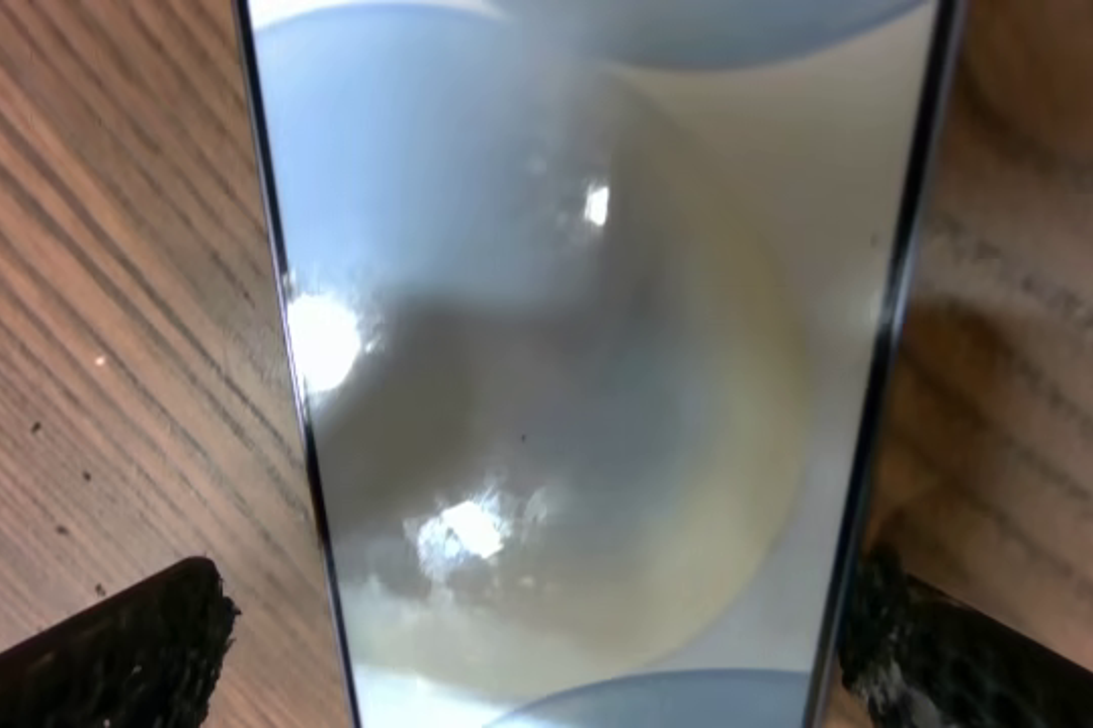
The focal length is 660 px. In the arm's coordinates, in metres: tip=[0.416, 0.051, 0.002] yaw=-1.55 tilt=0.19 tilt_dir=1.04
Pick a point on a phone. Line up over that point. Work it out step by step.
Phone: at (594, 185)
Where the gripper would land: (543, 592)
Error right in the picture ~ 0.005 m
Error up in the picture ~ 0.058 m
Picture right, in the arm's axes = (cos(yaw), sin(yaw)) = (cos(-1.55), sin(-1.55)) = (0.021, -1.000)
Picture up, in the arm's axes = (-sin(yaw), cos(yaw)) = (1.000, 0.021)
Move = error right * picture right + error up * picture up = 0.005 * (0.021, -1.000) + 0.058 * (1.000, 0.021) = (0.058, -0.004) m
New position = tip + move = (0.416, 0.051) + (0.058, -0.004) = (0.474, 0.047) m
Length of the move = sqrt(0.058**2 + (-0.004)**2) = 0.058 m
Lined up to begin with (within 0.02 m)? 0.058 >= 0.02, so no
